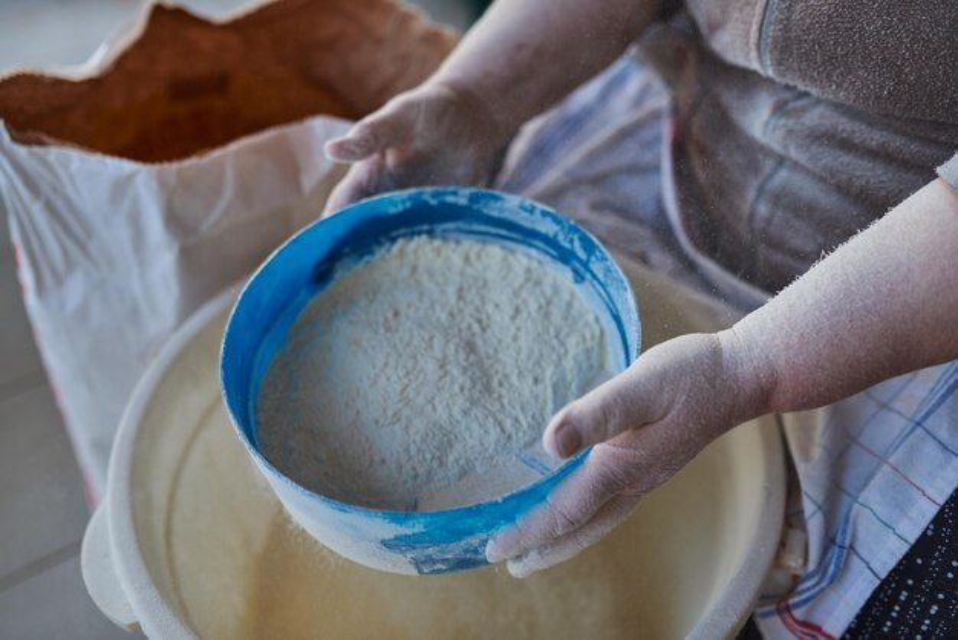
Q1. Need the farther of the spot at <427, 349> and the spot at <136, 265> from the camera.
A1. spot at <136, 265>

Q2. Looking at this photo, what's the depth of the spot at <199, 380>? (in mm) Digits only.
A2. 1017

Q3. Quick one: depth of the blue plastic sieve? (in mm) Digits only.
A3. 968

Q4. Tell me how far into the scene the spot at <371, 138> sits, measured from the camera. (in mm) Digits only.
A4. 987

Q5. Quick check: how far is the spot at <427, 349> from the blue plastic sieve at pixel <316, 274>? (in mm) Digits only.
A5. 101

